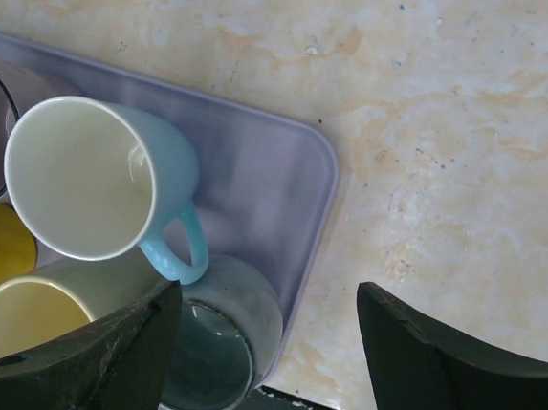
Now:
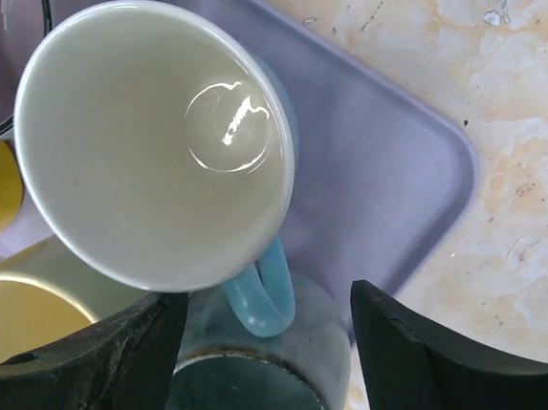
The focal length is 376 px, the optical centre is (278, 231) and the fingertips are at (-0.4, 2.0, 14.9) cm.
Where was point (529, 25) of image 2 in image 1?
[336, 48]
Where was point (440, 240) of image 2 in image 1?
[325, 211]
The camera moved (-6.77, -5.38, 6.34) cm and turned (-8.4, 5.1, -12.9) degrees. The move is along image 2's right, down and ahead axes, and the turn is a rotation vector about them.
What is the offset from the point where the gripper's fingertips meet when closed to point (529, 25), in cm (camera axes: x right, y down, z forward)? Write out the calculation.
Match in image 1: (336, 48)
Lens distortion: small
Corrected for the turn = (336, 48) rotated by (8.4, -5.1, 12.9) degrees = (354, -6)
Disparity in x = 354 - 529 = -175 px
Pixels from centre = 354 - 278 = 76 px
Depth = (focal length * move right - pixels from centre * move ahead) / disparity = (376 * (-6.77) - 76 * 6.34) / (-175) = (-2545.52 - 481.84) / (-175) = -3027.36 / (-175) = 17.3 cm
Right of the camera ~ 11.7 cm
Down from the camera ~ -9.6 cm
From the fingertips = (right, down, depth) - fingertips = (11.7, -9.6, 17.3) - (-0.4, 2.0, 14.9) = (12.1, -11.6, 2.4) cm
Between the fingers? no
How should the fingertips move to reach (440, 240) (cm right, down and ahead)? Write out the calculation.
Match in image 1: (325, 211)
Lens distortion: small
Corrected for the turn = (325, 211) rotated by (8.4, -5.1, 12.9) degrees = (302, 163)
Disparity in x = 302 - 440 = -138 px
Pixels from centre = 302 - 278 = 24 px
Depth = (focal length * move right - pixels from centre * move ahead) / disparity = (376 * (-6.77) - 24 * 6.34) / (-138) = (-2545.52 - 152.16) / (-138) = -2697.68 / (-138) = 19.5 cm
Right of the camera = (x - centre x) * depth / focal length = (440 - 278) * 19.5 / 376 = 8.4 cm
Down from the camera = (y - centre y) * depth / focal length = (240 - 231) * 19.5 / 376 = 0.5 cm
From the fingertips = (right, down, depth) - fingertips = (8.4, 0.5, 19.5) - (-0.4, 2.0, 14.9) = (8.8, -1.5, 4.6) cm
Between the fingers? no
